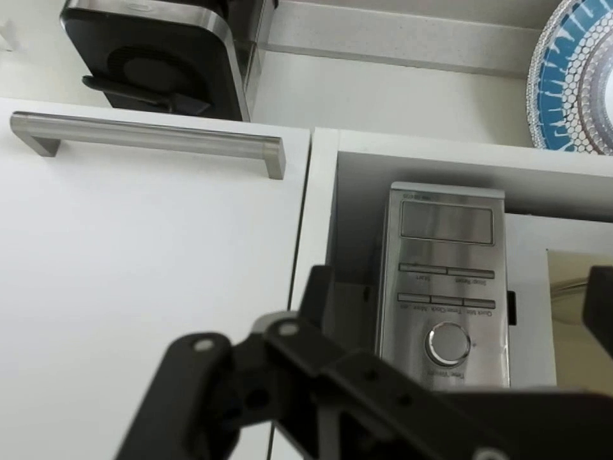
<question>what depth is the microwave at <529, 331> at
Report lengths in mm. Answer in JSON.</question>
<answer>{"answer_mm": 347}</answer>
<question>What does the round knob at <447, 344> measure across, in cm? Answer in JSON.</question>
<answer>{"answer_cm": 2.9}</answer>
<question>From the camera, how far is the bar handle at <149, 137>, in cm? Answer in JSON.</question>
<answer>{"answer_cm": 30.6}</answer>
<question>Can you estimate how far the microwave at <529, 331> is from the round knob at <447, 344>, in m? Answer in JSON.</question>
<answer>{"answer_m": 0.079}</answer>
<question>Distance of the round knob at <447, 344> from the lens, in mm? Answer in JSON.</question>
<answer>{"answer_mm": 305}</answer>
